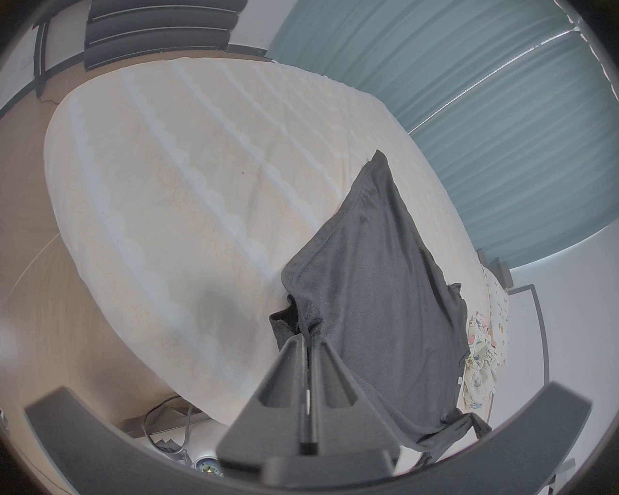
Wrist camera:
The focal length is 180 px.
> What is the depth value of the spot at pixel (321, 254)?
about 17.5 centimetres
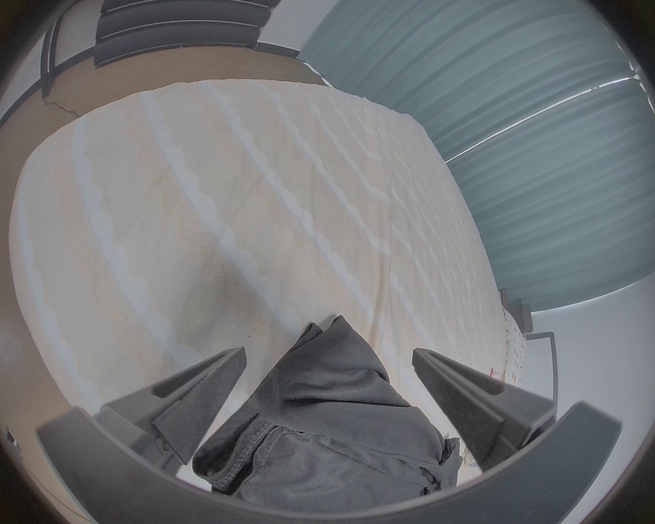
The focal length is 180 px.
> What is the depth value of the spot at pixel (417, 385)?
about 22.3 centimetres
